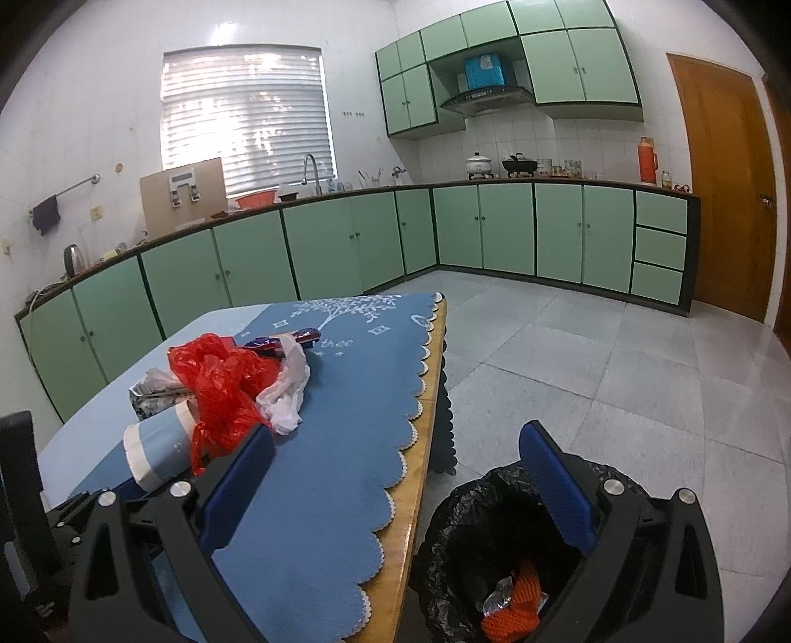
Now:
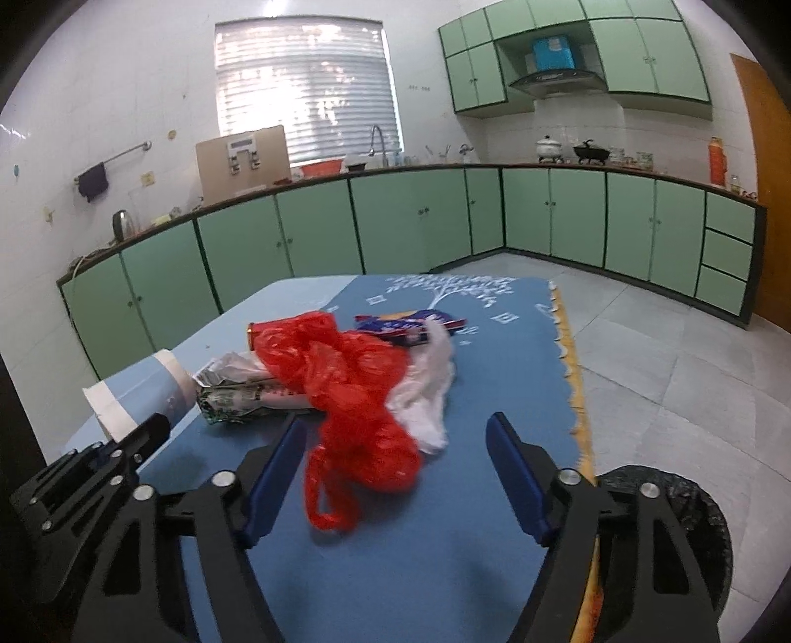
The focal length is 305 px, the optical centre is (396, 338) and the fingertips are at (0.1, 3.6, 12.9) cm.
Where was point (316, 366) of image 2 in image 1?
[204, 372]
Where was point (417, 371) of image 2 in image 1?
[283, 375]
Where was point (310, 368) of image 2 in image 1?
[201, 374]
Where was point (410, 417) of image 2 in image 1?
[274, 409]
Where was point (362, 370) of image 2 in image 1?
[239, 375]
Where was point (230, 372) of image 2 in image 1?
[154, 383]
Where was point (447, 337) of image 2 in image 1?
[297, 346]
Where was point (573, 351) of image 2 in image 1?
[439, 353]
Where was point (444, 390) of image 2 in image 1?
[301, 388]
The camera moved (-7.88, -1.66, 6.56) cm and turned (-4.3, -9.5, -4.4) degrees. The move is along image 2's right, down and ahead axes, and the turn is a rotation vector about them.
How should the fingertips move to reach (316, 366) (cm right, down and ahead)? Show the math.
In image 1: (204, 372)
Lens distortion: too large to triangulate
Depth ≈ 18.1 cm
Right of the camera ≈ -4.9 cm
Down from the camera ≈ 1.7 cm
Offset = (right, down, depth) - fingertips = (-4.9, 1.7, 18.1) - (0.1, 3.6, 12.9) = (-5.0, -1.9, 5.2) cm
Would the fingertips close on that exact spot? no
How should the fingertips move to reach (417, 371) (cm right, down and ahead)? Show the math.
In image 1: (283, 375)
Lens distortion: too large to triangulate
Depth ≈ 22.5 cm
Right of the camera = (x - centre x) × depth / focal length = (417 - 396) × 22.5 / 305 = 1.5 cm
Down from the camera = (y - centre y) × depth / focal length = (371 - 338) × 22.5 / 305 = 2.4 cm
Offset = (right, down, depth) - fingertips = (1.5, 2.4, 22.5) - (0.1, 3.6, 12.9) = (1.4, -1.2, 9.6) cm
Would the fingertips close on that exact spot? no
